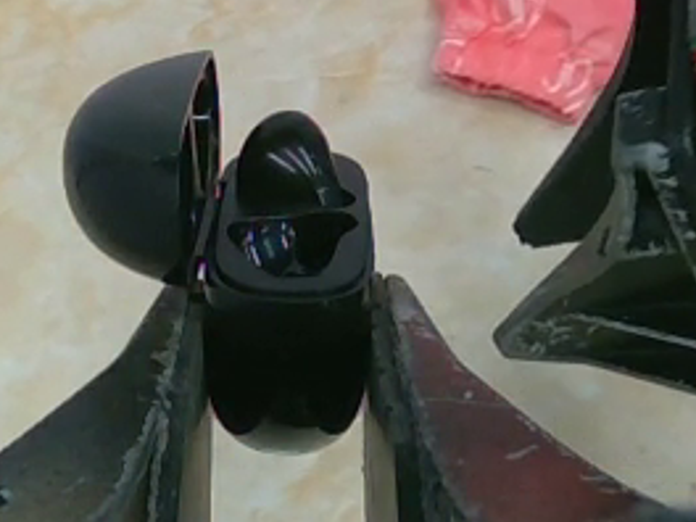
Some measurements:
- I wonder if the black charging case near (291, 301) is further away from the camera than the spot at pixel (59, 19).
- no
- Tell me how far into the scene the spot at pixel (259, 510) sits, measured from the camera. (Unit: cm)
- 40.9cm
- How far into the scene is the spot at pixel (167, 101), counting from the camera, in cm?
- 12.1cm
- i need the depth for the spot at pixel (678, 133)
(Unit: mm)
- 226mm
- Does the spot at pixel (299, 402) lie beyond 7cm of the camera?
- yes
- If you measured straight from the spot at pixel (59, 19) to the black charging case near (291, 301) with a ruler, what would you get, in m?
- 0.501m
